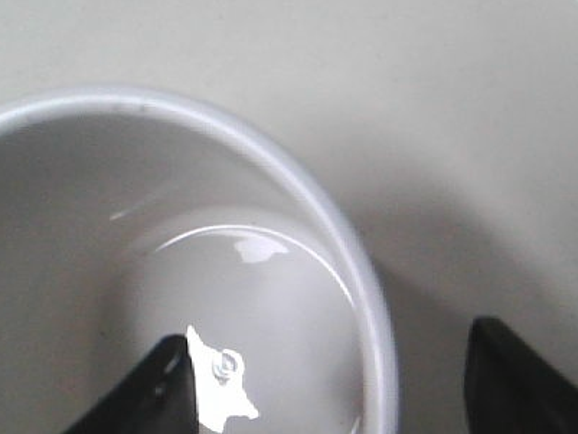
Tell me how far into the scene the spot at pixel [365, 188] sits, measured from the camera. Approximately 19.4cm.
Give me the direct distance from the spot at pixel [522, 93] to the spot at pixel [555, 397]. Approximately 12.1cm.
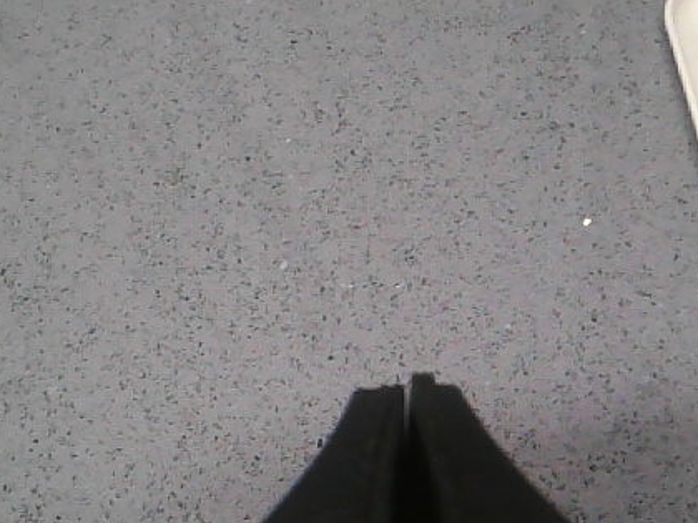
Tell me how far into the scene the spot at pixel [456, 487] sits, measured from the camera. Approximately 9.0cm.
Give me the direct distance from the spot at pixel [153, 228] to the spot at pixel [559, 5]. Approximately 24.3cm.
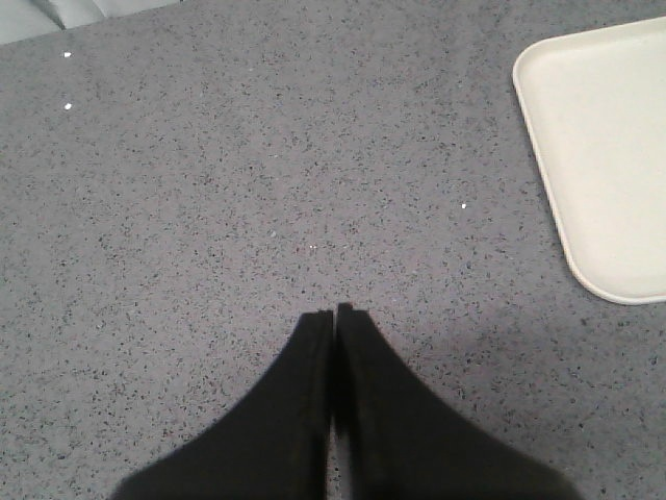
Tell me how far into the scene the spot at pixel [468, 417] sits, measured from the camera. Approximately 30.7cm.
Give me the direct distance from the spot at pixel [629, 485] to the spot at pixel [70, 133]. Approximately 51.7cm.
